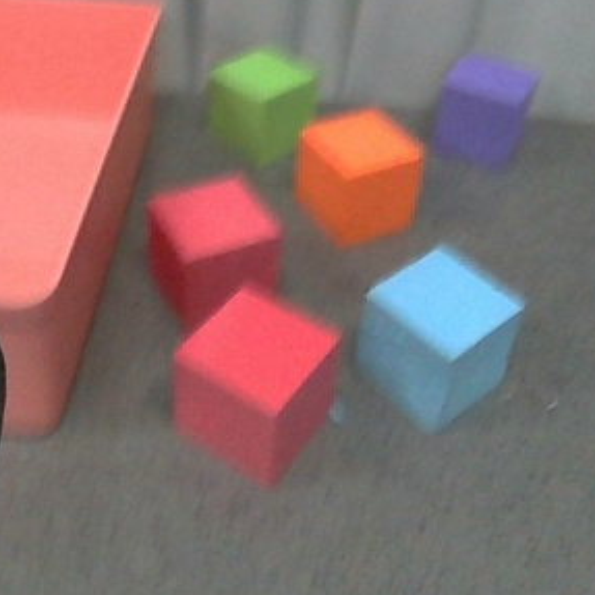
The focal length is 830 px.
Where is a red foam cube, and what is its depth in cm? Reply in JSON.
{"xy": [214, 237], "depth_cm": 46.0}
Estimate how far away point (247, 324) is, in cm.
40.8
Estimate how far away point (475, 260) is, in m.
0.56
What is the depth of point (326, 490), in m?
0.40
